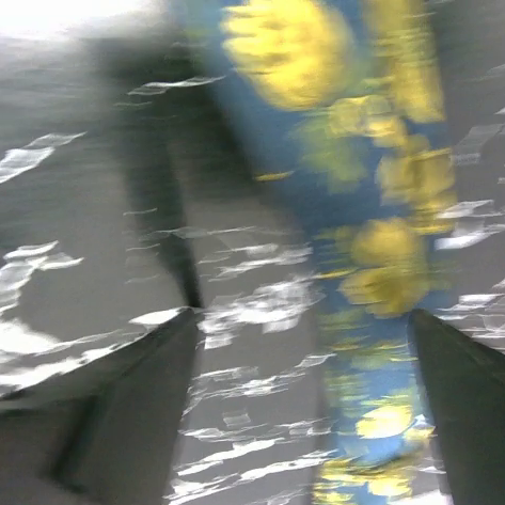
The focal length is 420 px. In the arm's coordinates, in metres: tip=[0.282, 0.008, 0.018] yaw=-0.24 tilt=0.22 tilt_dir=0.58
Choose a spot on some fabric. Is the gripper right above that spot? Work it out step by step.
Fabric: pixel (328, 85)
Spot straight below the gripper: (300, 295)
Gap right in the picture ≈ 0.008 m
Gap up in the picture ≈ 0.077 m
Picture right, in the arm's axes = (cos(yaw), sin(yaw)) = (cos(-0.24), sin(-0.24)) = (0.971, -0.238)
Picture up, in the arm's axes = (-sin(yaw), cos(yaw)) = (0.238, 0.971)
Move = gap right × picture right + gap up × picture up = 0.008 × (0.971, -0.238) + 0.077 × (0.238, 0.971) = (0.026, 0.073) m
New position = tip + move = (0.282, 0.008) + (0.026, 0.073) = (0.308, 0.081) m
Distance to move = √(0.026² + 0.073²) = 0.077 m
Lined up (within 0.02 m)? 0.077 ≥ 0.02, so no
